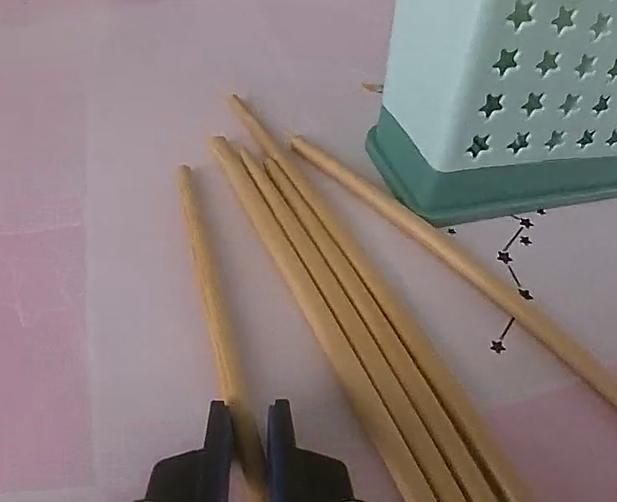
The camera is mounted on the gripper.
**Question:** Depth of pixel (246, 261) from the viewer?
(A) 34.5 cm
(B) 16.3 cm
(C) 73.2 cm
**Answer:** (B)

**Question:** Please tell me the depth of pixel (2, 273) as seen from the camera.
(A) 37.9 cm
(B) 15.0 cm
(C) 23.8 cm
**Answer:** (B)

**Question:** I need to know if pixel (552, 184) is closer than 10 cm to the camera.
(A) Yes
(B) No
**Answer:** (B)

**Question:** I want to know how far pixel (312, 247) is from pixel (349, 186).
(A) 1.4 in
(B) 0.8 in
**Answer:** (A)

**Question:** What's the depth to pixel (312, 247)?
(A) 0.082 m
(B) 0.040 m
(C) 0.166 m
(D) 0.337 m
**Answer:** (C)

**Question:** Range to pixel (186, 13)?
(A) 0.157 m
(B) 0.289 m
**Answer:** (B)

